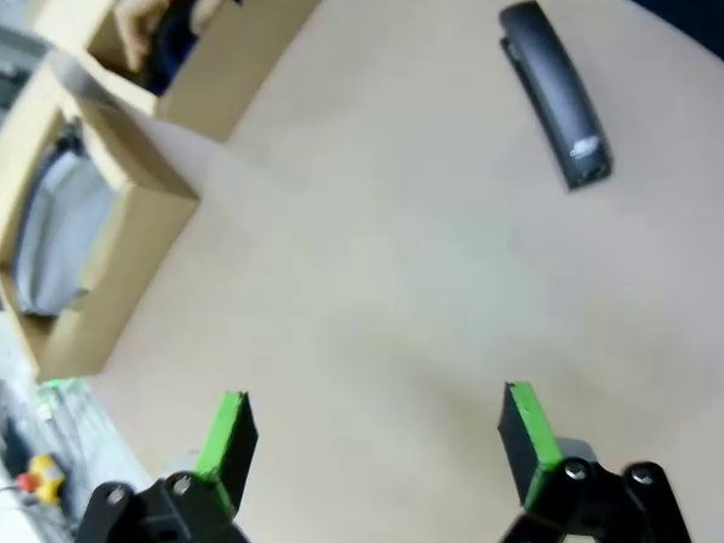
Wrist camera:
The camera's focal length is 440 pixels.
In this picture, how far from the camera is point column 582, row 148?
23 centimeters.
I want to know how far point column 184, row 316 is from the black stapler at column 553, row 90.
34 centimeters.
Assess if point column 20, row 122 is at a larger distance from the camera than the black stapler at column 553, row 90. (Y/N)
Y.
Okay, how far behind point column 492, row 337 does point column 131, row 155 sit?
7 centimeters.
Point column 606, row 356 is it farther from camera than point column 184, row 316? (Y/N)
N.
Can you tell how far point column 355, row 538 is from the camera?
30 centimeters.
